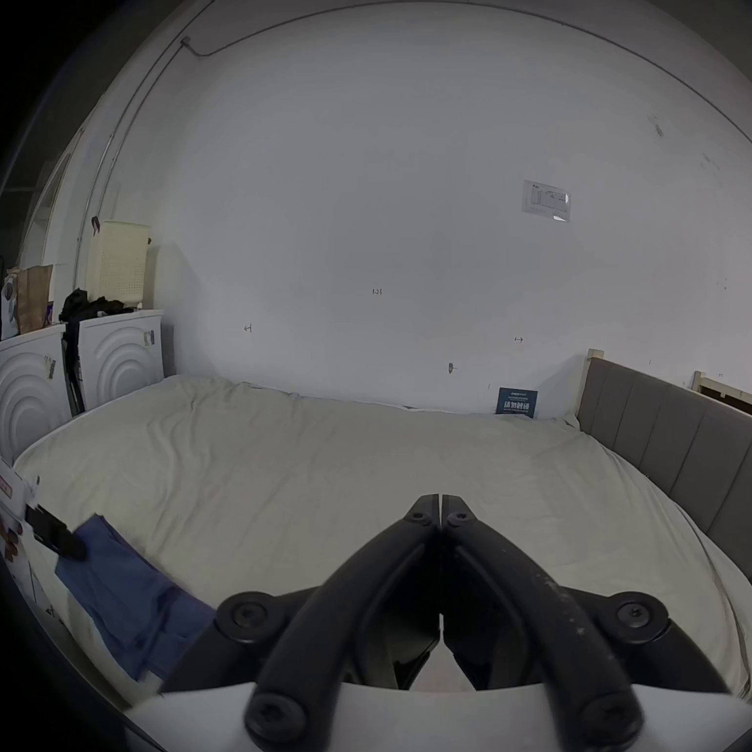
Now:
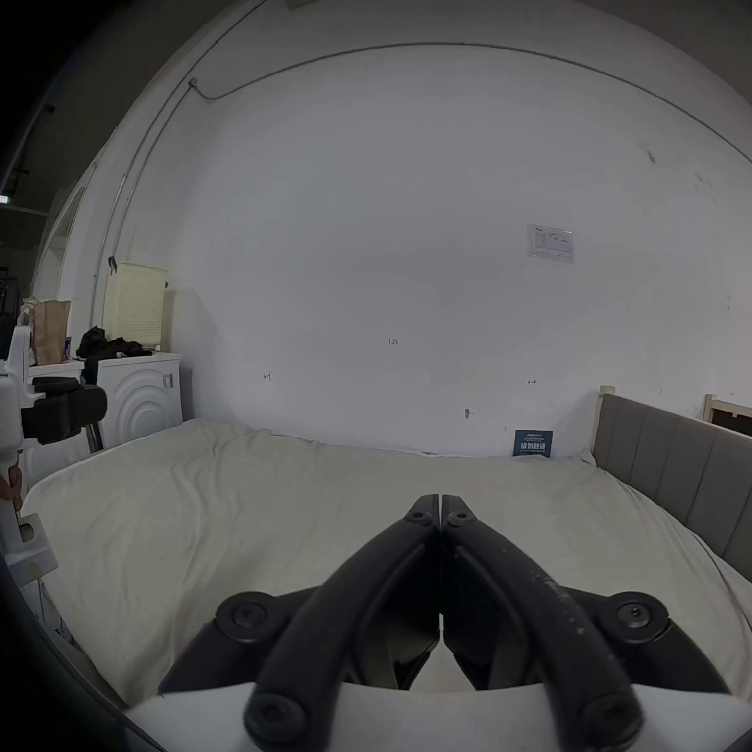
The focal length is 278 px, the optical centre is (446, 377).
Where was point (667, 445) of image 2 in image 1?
[654, 413]
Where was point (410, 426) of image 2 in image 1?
[392, 380]
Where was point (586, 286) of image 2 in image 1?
[580, 248]
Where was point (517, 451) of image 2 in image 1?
[499, 410]
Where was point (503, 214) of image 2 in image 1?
[500, 168]
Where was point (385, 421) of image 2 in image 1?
[367, 374]
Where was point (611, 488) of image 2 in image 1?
[594, 452]
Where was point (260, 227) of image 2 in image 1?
[246, 176]
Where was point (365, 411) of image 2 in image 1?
[346, 363]
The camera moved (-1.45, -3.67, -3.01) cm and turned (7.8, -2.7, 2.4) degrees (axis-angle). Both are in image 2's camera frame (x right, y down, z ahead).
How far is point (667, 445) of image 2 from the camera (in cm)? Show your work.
In image 1: (654, 413)
Lens distortion: too large to triangulate
Depth ≈ 62.5 cm
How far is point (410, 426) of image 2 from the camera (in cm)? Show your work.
In image 1: (392, 380)
Lens distortion: small
With the camera's turn undone = (392, 380) rotated by (-7.8, 2.7, -2.4) degrees = (406, 420)
Disparity in y = 420 - 426 = -6 px, too small to triangulate
Depth ≈ 119.5 cm
